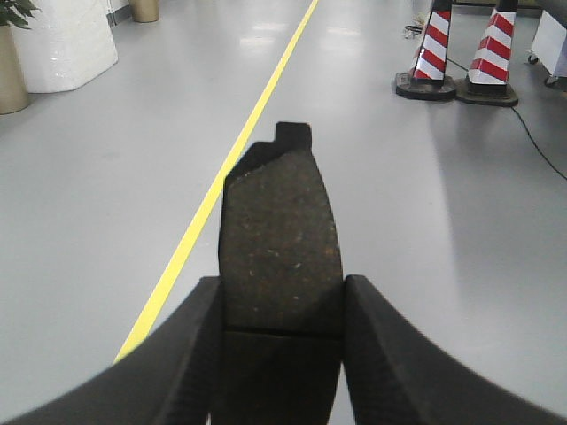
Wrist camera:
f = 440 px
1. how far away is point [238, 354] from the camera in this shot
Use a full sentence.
In this image, the depth of point [238, 354] is roughly 0.12 meters.
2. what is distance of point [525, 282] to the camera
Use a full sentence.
Point [525, 282] has a depth from the camera of 1.50 meters.
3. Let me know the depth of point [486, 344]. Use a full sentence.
From the lens, point [486, 344] is about 1.30 meters away.
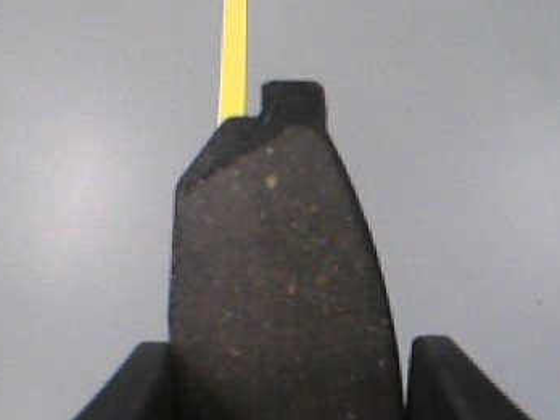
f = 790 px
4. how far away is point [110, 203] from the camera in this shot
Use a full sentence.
In this image, the depth of point [110, 203] is roughly 1.44 meters.
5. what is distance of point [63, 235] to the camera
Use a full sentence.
Point [63, 235] has a depth from the camera of 1.39 meters.
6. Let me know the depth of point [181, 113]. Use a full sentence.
From the lens, point [181, 113] is about 1.61 meters away.
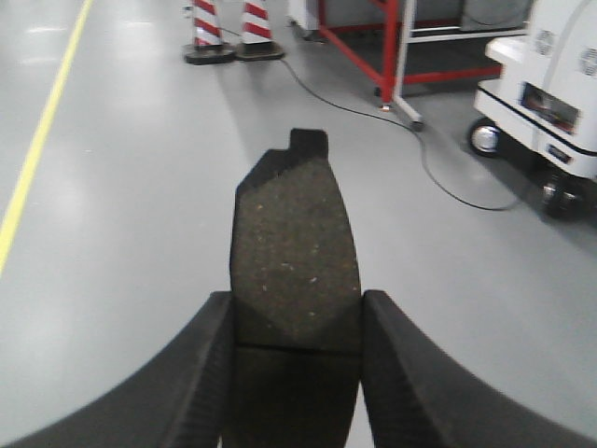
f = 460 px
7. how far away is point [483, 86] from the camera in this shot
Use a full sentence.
In this image, the depth of point [483, 86] is roughly 2.09 meters.
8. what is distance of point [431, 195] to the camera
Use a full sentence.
Point [431, 195] has a depth from the camera of 1.96 meters.
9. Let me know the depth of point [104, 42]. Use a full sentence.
From the lens, point [104, 42] is about 3.59 meters away.
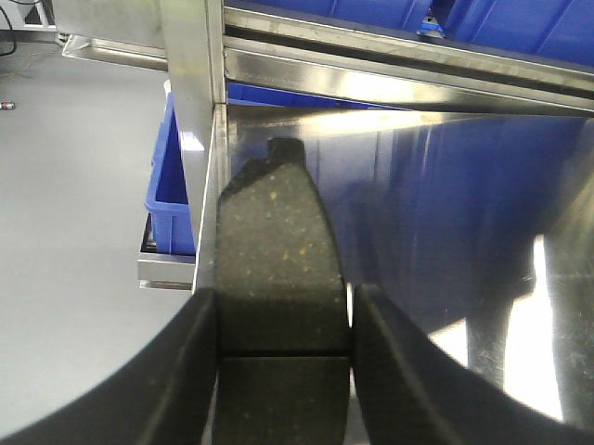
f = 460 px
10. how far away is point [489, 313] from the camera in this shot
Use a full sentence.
In this image, the depth of point [489, 313] is roughly 0.39 meters.
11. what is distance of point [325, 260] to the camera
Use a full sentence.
Point [325, 260] has a depth from the camera of 0.11 meters.
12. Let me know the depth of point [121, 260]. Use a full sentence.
From the lens, point [121, 260] is about 1.33 meters away.
